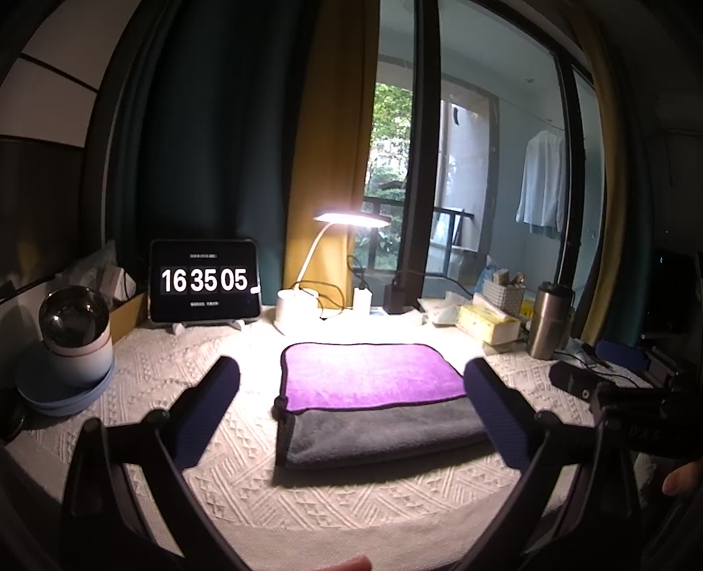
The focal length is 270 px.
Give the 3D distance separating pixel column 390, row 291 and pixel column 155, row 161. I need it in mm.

645 millimeters

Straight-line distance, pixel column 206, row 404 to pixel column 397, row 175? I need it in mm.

1040 millimeters

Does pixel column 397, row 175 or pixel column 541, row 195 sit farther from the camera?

Pixel column 541, row 195

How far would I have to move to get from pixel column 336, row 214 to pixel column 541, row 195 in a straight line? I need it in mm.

1948 millimeters

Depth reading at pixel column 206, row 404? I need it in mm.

80 millimeters

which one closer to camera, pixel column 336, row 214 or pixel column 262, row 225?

Pixel column 336, row 214

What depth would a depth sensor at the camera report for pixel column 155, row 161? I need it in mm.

457 millimeters

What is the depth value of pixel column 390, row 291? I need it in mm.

626 millimeters

